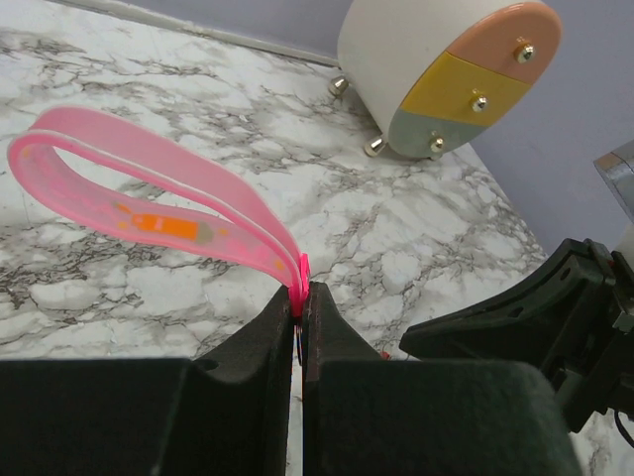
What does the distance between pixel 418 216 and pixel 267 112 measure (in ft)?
0.803

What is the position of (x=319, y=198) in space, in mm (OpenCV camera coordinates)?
(-1, -52, 452)

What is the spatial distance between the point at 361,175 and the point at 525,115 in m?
0.422

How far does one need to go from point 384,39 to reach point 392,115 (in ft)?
0.304

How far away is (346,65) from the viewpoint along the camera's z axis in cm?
55.6

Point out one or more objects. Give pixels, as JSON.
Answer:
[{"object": "strap", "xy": [148, 188]}]

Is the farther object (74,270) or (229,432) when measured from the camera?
(74,270)

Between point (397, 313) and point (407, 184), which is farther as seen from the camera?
point (407, 184)

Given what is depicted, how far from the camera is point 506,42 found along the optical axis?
435 millimetres

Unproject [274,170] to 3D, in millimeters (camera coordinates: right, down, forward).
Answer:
(-52, -83, 440)

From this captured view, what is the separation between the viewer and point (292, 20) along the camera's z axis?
0.588 m

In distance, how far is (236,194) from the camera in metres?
0.108

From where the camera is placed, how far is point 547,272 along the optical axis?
0.724ft

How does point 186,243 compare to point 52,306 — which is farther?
point 52,306

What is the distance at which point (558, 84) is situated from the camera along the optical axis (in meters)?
0.683

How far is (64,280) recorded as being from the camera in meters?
0.267

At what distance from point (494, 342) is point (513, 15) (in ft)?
1.182

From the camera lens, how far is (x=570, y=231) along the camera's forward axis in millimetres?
694
